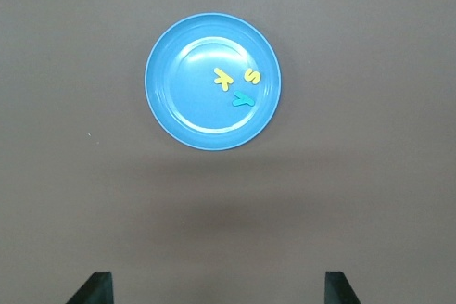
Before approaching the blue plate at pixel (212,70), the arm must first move 3.5 centimeters to the left and 13.8 centimeters up.
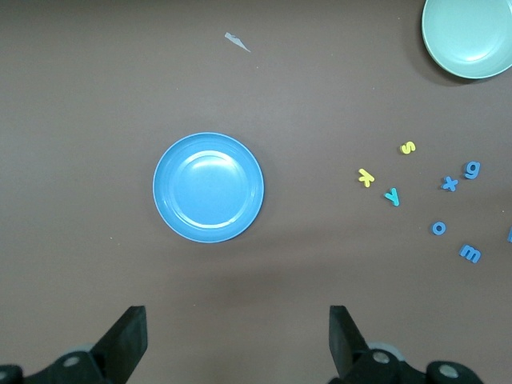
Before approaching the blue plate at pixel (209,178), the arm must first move 8.0 centimeters to the left and 5.8 centimeters up.
